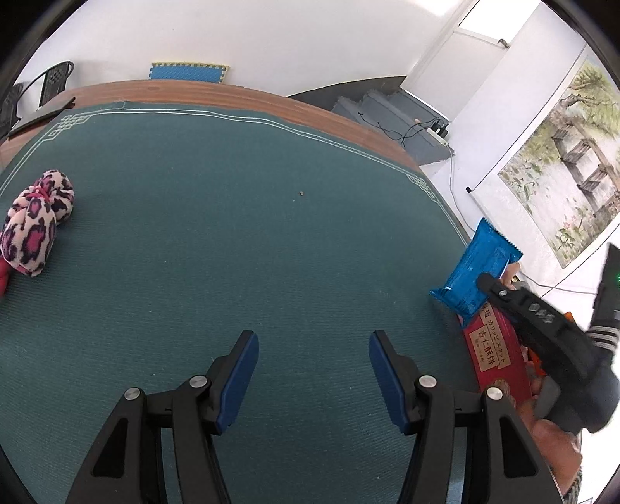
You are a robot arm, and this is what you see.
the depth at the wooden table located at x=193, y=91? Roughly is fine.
About 12 inches.
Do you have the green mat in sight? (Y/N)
Y
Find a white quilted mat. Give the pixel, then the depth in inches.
I don't see the white quilted mat anywhere in the frame.
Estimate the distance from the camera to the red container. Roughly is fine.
Estimated at 7 inches.
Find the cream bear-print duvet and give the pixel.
I can't see the cream bear-print duvet here.
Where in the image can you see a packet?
x=475, y=273
